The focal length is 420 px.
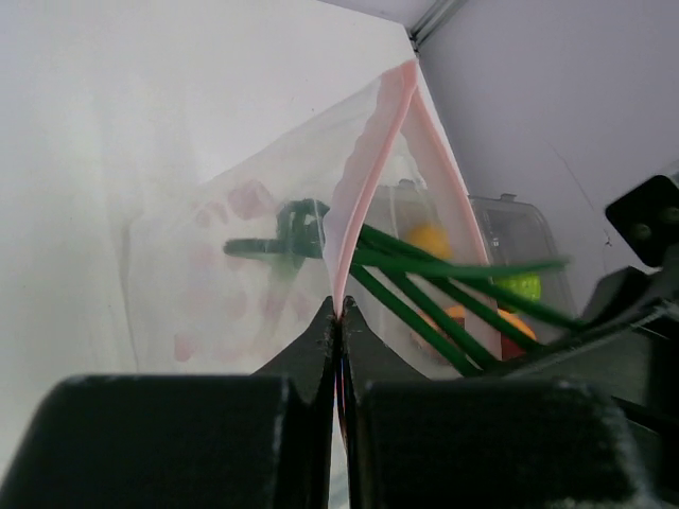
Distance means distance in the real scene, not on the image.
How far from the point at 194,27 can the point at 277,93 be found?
5.48 inches

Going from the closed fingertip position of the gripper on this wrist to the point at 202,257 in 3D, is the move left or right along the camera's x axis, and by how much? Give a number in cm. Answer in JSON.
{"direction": "left", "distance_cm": 13.9}

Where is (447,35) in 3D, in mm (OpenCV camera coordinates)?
(227, -450, 848)

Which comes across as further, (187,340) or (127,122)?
(127,122)

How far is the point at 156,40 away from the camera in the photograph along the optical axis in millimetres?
523

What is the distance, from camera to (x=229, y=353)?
0.400 metres

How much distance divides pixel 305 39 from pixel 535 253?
20.91 inches

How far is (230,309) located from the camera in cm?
41.4

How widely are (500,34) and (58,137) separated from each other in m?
0.734

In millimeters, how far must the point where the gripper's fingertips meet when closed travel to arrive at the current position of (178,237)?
330

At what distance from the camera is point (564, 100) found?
0.676 metres

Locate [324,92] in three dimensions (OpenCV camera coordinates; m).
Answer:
(-0.023, -0.254, 0.655)

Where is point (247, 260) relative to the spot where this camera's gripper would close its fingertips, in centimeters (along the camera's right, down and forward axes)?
(-9.4, -0.9, 28.5)

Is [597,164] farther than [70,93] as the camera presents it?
Yes

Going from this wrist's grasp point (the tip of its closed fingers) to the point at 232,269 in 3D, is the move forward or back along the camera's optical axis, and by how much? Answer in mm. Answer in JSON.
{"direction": "forward", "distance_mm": 278}

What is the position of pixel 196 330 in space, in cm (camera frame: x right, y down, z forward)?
(-13.9, 7.7, 40.3)

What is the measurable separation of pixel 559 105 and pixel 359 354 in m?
0.749

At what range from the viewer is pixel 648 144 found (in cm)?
59.1

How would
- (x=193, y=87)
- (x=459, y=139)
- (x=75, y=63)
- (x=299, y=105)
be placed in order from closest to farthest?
(x=75, y=63), (x=193, y=87), (x=299, y=105), (x=459, y=139)

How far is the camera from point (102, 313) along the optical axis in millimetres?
385

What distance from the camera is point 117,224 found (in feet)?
1.377

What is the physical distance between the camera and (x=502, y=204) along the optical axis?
0.663 meters

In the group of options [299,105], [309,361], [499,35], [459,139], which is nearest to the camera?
[309,361]

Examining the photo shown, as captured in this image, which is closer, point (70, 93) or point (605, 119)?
point (70, 93)

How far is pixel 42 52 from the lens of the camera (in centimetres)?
44.2

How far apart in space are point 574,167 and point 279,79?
50.2 cm

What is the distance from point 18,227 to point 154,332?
0.504 ft
